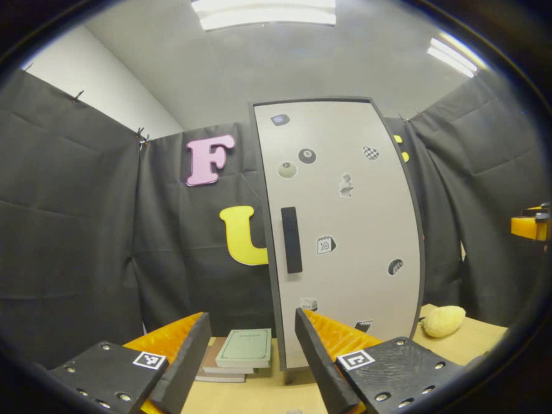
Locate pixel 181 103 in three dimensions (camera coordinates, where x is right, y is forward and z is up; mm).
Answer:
(-1204, 2099, 1598)

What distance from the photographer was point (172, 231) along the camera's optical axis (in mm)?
948

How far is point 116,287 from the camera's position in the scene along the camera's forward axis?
67.5 centimetres

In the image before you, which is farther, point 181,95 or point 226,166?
point 181,95

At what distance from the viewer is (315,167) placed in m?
0.480

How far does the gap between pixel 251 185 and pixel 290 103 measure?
57.6 centimetres

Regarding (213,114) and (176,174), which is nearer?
(176,174)

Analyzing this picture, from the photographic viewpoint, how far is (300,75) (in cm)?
184.8

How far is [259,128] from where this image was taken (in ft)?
1.692

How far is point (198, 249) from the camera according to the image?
36.70 inches

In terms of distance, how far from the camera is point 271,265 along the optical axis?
1.405 feet

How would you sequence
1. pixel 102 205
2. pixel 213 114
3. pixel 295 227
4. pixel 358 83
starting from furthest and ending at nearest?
1. pixel 213 114
2. pixel 358 83
3. pixel 102 205
4. pixel 295 227

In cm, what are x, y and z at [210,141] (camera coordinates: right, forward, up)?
(-39.2, 112.0, 46.1)

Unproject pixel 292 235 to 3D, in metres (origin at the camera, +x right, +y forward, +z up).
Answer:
(0.036, 0.431, -0.072)

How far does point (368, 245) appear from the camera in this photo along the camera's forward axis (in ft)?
1.406

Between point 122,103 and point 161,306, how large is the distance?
195.9 centimetres

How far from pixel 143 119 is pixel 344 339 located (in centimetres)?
235.3

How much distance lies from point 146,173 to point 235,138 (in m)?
0.612

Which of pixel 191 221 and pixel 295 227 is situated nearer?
pixel 295 227

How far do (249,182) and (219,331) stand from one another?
91.8 centimetres

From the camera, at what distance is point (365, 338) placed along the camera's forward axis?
85mm

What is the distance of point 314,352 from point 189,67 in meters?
2.526

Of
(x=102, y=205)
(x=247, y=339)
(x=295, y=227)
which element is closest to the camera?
(x=295, y=227)
